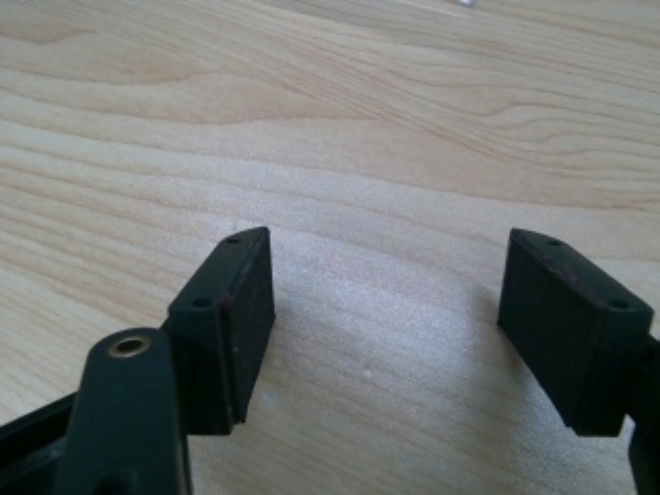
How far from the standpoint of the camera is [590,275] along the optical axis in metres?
0.075

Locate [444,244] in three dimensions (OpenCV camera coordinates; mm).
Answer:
(32, -1, 123)

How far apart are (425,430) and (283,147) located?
0.294 feet

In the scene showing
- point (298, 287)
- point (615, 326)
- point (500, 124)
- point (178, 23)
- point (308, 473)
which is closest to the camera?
point (615, 326)

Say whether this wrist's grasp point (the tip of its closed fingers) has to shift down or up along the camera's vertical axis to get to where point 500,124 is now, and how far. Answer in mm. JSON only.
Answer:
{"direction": "up", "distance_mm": 46}

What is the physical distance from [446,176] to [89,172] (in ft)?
0.350

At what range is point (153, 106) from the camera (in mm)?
148

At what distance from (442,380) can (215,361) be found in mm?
60

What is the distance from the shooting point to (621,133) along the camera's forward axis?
13.9 cm

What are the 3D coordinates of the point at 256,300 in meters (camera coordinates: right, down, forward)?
(-0.013, 0.010, 0.083)

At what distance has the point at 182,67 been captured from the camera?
156mm

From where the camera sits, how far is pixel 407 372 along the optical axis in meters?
0.107

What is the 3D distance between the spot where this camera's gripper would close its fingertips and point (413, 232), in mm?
19

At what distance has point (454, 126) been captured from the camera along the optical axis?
141 mm

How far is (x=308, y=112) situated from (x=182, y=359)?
10.0cm

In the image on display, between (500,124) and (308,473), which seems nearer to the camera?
(308,473)

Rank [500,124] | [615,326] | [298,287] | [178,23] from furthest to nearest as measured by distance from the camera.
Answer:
[178,23]
[500,124]
[298,287]
[615,326]

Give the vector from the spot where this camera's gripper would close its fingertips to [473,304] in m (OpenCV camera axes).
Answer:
(0.023, 0.008, 0.003)

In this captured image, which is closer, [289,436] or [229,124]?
[289,436]

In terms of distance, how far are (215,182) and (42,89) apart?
0.073 m

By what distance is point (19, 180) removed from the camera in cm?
13.6

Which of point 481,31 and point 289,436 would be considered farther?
point 481,31

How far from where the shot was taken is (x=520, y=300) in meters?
0.089

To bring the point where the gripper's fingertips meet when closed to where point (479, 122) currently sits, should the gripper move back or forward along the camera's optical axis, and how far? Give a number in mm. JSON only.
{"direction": "forward", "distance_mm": 30}

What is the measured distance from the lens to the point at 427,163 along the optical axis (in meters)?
0.135

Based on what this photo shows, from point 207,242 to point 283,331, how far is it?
0.110 ft

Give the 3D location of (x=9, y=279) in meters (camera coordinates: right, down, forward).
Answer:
(-0.084, 0.008, 0.122)
